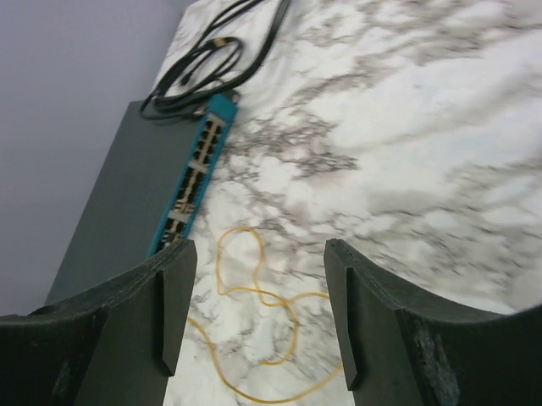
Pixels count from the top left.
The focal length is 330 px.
(1) I want the one farther from the camera, the marble at (241,264) or point (463,139). Tell me briefly.
Solution: My answer is the marble at (241,264).
(2) Distance from camera to point (101,13) minus distance to point (113,385): what is it (metres)? Tell me briefly.
Solution: It's 0.582 m farther away.
(3) Please tell me the depth of point (167,152) as seen from the camera. Answer in metres. Tell me briefly.
Solution: Somewhere near 0.446 m.
(4) When you look at this picture and think about how far things are from the camera, which would you say is nearer, point (309,104) or point (10,170)? Tell me briefly.
Solution: Point (309,104), by the look of it.
(5) dist point (309,104) to the marble at (241,264) (metres)? Tell me briefly.
Solution: Close to 0.184 m.
(6) I want to know how far point (238,259) is from the camera. Answer in metres. Tell me briefly.
Solution: Approximately 0.352 m.
(7) How distant is point (101,13) from point (113,385) (metres)? Tell me briefly.
Solution: The distance is about 0.782 m.
(8) Point (238,259) and point (463,139): distance (metres)? Tell me briefly.
Solution: 0.233 m
